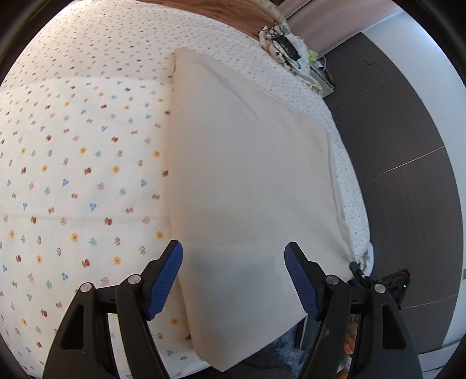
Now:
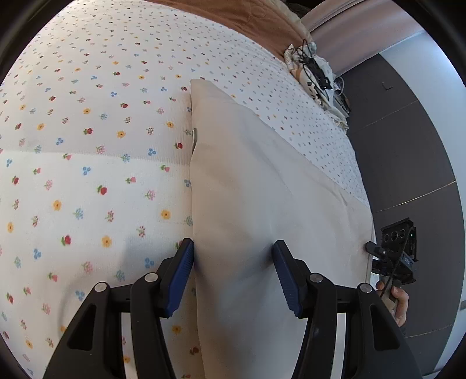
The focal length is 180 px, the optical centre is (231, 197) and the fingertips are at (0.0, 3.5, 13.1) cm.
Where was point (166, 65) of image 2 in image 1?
[162, 43]
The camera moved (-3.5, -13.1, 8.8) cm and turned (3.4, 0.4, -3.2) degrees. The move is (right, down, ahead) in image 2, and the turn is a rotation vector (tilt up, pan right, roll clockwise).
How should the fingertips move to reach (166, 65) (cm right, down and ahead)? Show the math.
Match in image 1: (162, 43)
Lens distortion: too large to triangulate
Depth ≈ 15.0 cm
Right of the camera ≈ -7.1 cm
Down from the camera ≈ -14.6 cm
Offset = (right, down, depth) − fingertips = (-7.1, -14.6, 15.0) − (0.0, 3.5, 13.1) = (-7.1, -18.1, 1.9) cm
Between the fingers? no
